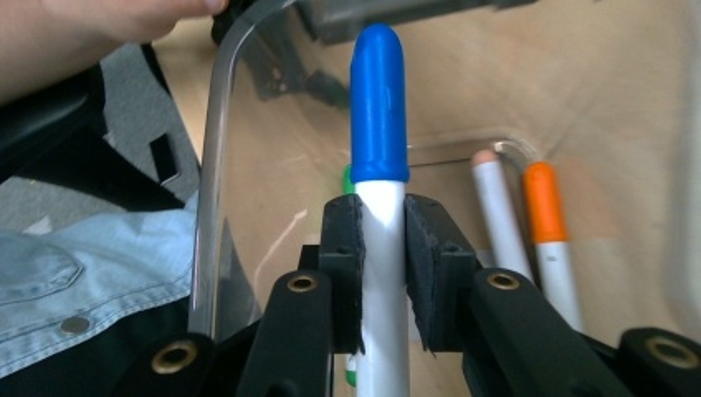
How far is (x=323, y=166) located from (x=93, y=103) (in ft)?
0.696

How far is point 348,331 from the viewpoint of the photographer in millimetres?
75

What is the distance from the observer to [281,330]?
57 millimetres

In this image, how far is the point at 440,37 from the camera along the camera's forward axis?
26.4cm

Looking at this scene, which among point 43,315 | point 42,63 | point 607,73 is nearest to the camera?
point 607,73

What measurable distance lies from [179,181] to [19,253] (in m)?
0.793

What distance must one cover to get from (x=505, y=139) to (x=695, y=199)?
4.09 inches

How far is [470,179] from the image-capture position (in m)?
0.232

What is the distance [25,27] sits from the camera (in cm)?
25.2

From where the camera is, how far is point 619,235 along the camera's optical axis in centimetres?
20.3

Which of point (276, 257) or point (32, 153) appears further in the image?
point (32, 153)

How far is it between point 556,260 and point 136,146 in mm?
1238

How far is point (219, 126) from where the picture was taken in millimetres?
138

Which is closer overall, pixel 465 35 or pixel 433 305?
pixel 433 305

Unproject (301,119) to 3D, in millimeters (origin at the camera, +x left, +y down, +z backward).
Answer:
(37, -60, -276)

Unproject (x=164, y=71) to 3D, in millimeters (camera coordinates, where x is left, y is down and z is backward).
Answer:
(166, -114, -321)

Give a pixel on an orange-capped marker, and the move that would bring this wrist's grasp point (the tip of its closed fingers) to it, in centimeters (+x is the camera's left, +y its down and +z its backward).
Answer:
(546, 224), offset (-9.9, 0.8, -8.5)

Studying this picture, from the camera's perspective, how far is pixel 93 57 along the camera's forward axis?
0.276 meters

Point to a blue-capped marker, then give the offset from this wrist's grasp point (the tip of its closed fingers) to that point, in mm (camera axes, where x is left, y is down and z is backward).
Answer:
(381, 191), offset (1, -9, 17)
